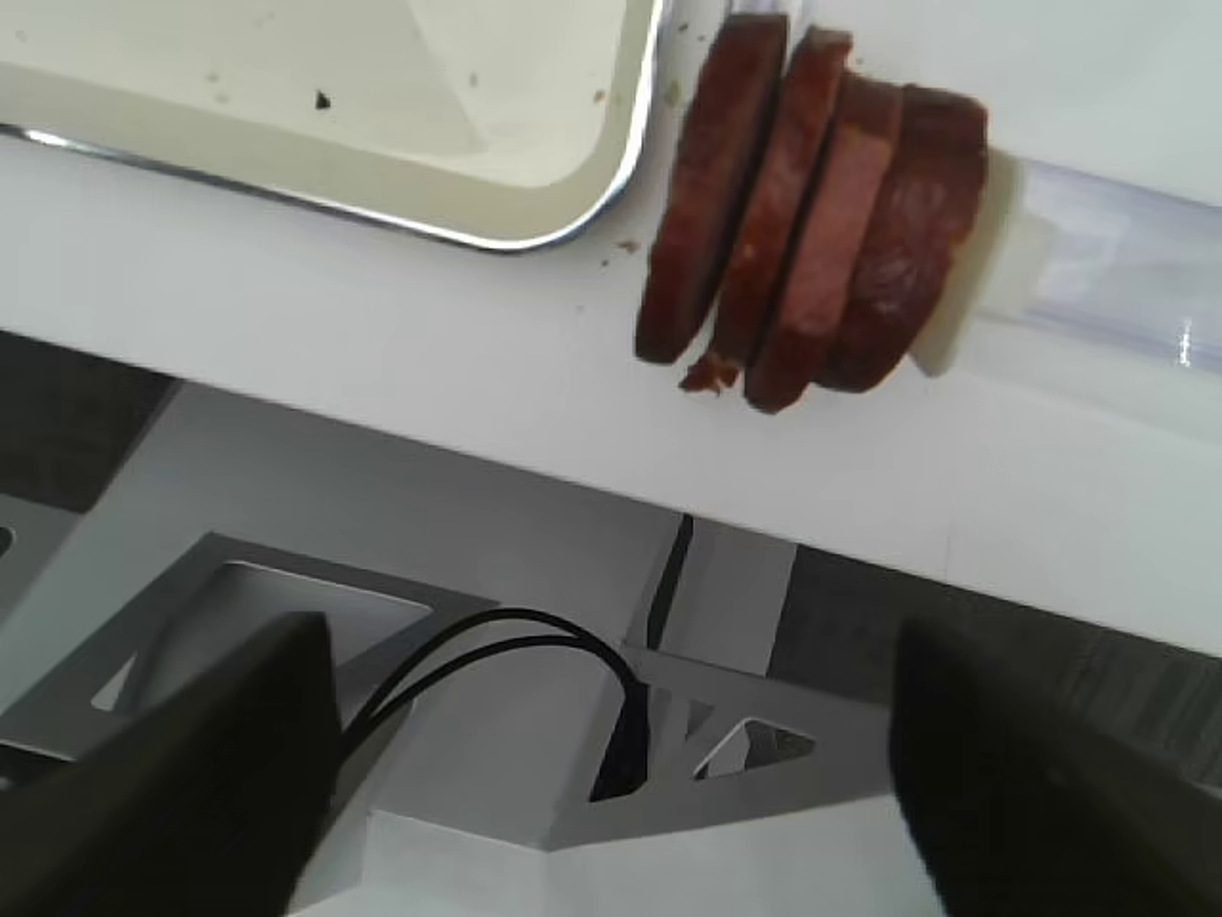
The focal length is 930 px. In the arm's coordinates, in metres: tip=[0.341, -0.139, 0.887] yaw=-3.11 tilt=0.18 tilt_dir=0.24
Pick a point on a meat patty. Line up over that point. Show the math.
Meat patty: at (728, 123)
Going straight down, the gripper lands at: (689, 397)
Offset right in the picture: about 0.008 m
Offset up in the picture: about 0.063 m
Picture right, in the arm's axes = (cos(yaw), sin(yaw)) = (cos(-3.11), sin(-3.11)) = (-1.000, -0.032)
Picture up, in the arm's axes = (-sin(yaw), cos(yaw)) = (0.032, -1.000)
Move = offset right * picture right + offset up * picture up = 0.008 * (-1.000, -0.032) + 0.063 * (0.032, -1.000) = (-0.006, -0.063) m
Target = tip + move = (0.341, -0.139) + (-0.006, -0.063) = (0.335, -0.202) m
Length of the move = sqrt((-0.006)^2 + (-0.063)^2) = 0.063 m
Lined up before moving (within 0.02 m)? 0.063 >= 0.02, so no
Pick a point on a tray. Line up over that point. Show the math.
Tray: at (472, 123)
Going straight down, the gripper lands at: (689, 397)
Offset right in the picture: about -0.053 m
Offset up in the picture: about 0.056 m
Picture right, in the arm's axes = (cos(yaw), sin(yaw)) = (cos(-3.11), sin(-3.11)) = (-1.000, -0.032)
Picture up, in the arm's axes = (-sin(yaw), cos(yaw)) = (0.032, -1.000)
Move = offset right * picture right + offset up * picture up = -0.053 * (-1.000, -0.032) + 0.056 * (0.032, -1.000) = (0.055, -0.054) m
Target = tip + move = (0.341, -0.139) + (0.055, -0.054) = (0.396, -0.193) m
Length of the move = sqrt(0.055^2 + (-0.054)^2) = 0.077 m
Lined up before moving (within 0.02 m)? 0.077 >= 0.02, so no
